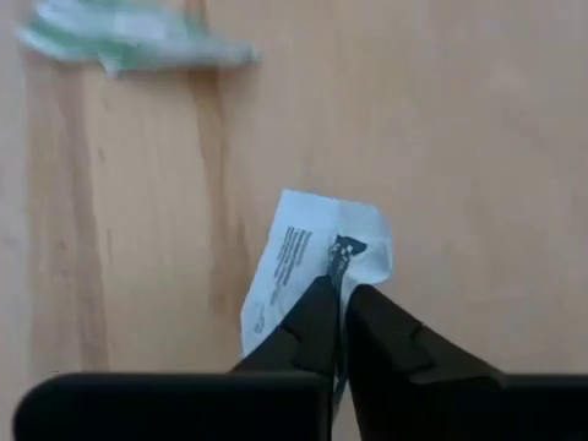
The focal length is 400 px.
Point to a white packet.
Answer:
(306, 265)

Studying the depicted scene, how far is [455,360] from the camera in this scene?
6.0cm

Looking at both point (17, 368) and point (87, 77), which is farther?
point (87, 77)

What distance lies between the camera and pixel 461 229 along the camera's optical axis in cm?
12.5

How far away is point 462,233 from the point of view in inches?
4.92

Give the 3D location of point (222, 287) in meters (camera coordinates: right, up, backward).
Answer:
(-0.022, -0.021, -0.122)

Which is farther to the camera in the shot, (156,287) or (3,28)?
(3,28)

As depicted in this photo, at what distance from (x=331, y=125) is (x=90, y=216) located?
0.084m

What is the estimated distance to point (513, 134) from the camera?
132 millimetres

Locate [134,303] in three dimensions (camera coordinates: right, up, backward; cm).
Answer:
(-4.9, -2.5, -12.2)

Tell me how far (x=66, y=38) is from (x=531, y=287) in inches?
6.91

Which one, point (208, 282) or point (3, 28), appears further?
point (3, 28)

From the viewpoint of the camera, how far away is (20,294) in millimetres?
123

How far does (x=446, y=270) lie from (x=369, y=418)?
2.42 inches

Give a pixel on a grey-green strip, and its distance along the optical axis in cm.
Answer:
[135,45], 13.8 cm

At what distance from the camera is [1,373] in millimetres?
118

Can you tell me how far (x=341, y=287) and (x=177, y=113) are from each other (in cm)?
8.3

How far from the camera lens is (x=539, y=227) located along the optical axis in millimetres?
125

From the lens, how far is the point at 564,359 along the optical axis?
4.57 inches
